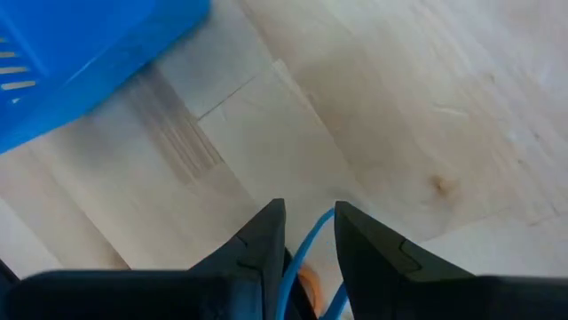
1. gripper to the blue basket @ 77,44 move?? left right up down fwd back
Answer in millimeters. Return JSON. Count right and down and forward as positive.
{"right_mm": -103, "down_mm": -59, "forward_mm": 41}
